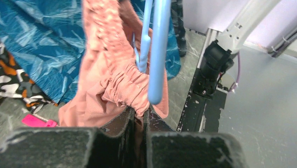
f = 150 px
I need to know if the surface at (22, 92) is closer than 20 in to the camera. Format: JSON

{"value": true}

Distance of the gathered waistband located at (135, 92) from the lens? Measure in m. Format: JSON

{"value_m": 0.120}

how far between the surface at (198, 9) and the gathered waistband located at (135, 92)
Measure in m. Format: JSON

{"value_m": 0.688}

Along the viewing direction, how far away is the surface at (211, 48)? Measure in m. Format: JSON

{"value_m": 0.445}

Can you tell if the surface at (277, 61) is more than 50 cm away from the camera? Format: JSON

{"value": true}

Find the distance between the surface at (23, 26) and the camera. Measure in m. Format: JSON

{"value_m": 0.336}

